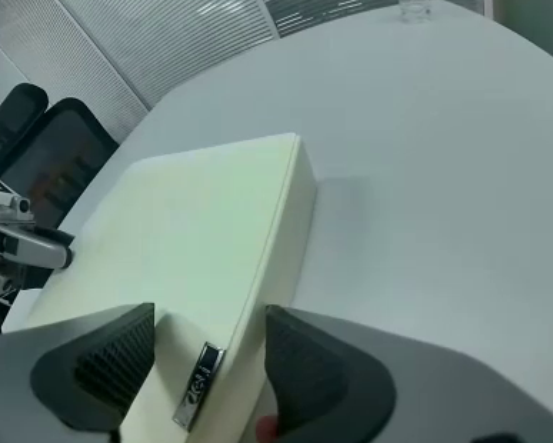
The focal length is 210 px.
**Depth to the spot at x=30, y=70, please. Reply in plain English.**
About 86.7 centimetres from the camera.

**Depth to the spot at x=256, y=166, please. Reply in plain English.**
About 13.9 centimetres from the camera.

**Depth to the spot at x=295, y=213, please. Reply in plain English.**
About 14.6 centimetres from the camera.

